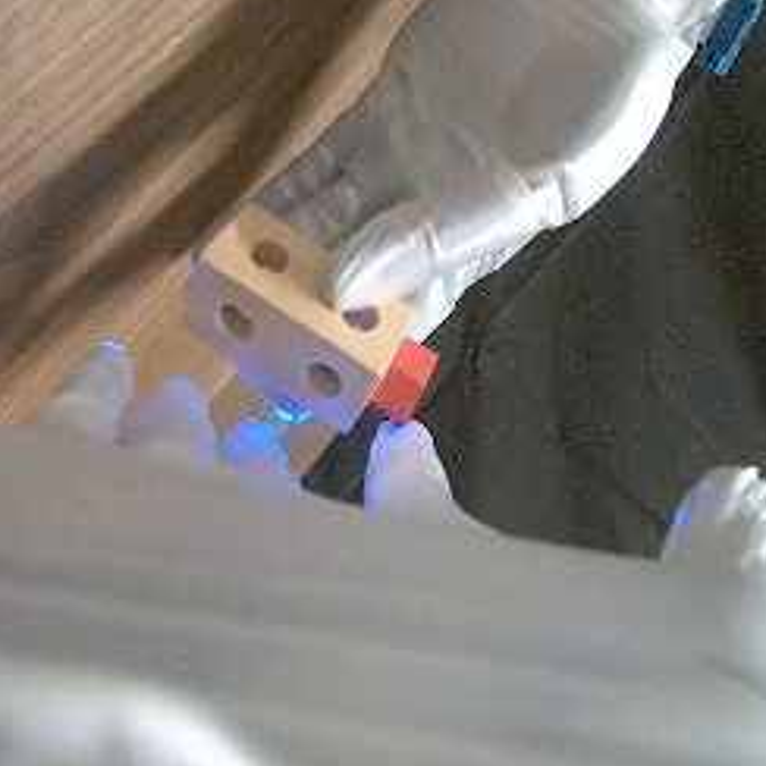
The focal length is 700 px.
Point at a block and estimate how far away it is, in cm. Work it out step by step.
Location: (315, 356)
Opposite edges: (198, 259), (380, 381)
Span in pixels = sqrt((380 - 198)^2 + (381 - 259)^2) = 219 px
True span: about 6.0 cm
Distance = focal length * true span / span in pixels = 700 * 6.0 / 219 = 19.2 cm
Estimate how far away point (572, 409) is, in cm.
78.3
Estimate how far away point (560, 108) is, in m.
0.213
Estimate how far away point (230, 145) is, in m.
0.293
